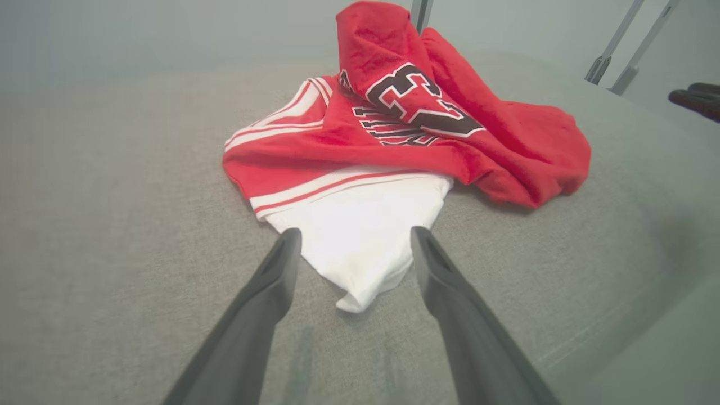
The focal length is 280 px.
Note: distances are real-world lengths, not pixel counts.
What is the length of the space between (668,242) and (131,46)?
36.18 inches

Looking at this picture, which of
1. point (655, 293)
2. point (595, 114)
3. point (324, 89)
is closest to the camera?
point (655, 293)

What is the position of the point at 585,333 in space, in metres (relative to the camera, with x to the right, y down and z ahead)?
(0.153, 0.081, 0.183)

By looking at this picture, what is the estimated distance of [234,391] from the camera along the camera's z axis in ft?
0.18

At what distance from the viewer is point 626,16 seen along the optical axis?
3.324 feet

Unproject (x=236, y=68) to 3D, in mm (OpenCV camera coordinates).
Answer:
(-170, -201, 374)

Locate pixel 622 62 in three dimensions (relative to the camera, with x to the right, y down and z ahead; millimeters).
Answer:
(1115, -652, 1120)

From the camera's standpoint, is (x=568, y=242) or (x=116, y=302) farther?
(x=568, y=242)

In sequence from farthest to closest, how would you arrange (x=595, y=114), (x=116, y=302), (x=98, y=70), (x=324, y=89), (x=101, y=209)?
(x=98, y=70)
(x=595, y=114)
(x=324, y=89)
(x=101, y=209)
(x=116, y=302)

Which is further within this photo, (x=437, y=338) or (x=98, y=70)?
(x=98, y=70)

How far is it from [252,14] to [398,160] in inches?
24.86

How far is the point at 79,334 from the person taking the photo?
13.7 cm

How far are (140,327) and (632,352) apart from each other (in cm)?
30.8

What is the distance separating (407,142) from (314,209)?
0.368 feet

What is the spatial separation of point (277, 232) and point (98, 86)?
1.098ft

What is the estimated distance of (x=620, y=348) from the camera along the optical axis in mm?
181

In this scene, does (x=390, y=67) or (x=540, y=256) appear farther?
(x=390, y=67)

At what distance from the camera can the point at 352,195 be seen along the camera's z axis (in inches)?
8.00

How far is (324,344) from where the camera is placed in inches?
6.09

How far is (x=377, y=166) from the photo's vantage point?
0.22 m

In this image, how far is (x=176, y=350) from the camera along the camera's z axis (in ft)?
0.46

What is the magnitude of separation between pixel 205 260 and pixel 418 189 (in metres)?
0.15

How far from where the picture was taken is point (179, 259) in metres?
0.17
